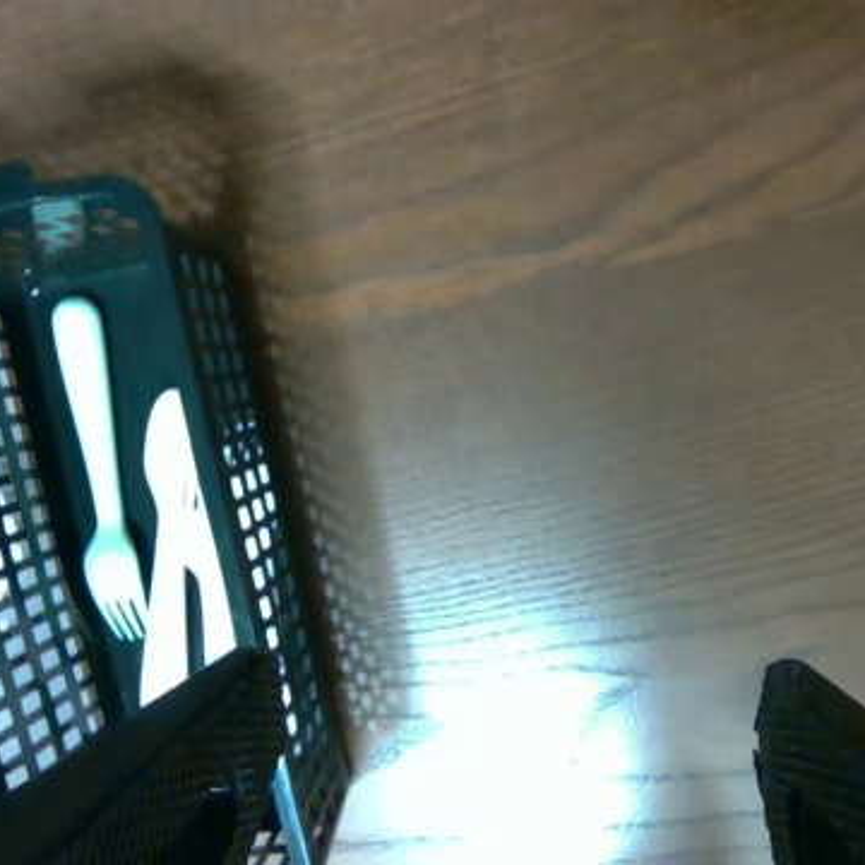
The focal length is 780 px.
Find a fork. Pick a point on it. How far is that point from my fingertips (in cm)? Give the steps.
Where the fingertips would meet: at (512, 715), depth ≈ 9.5 cm
Fork: at (114, 575), depth ≈ 35.0 cm
Ahead = object depth - fingertip depth = 35.0 - 9.5 = 25.5 cm
Right of the fingertips ≈ -18.0 cm
Down from the fingertips ≈ 3.1 cm
Distance = sqrt(ahead^2 + right^2 + down^2) = sqrt(25.5^2 + (-18.0)^2 + 3.1^2) = 31.4 cm
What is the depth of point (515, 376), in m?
0.34
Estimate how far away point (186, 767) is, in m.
0.07
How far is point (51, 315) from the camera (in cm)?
34.1
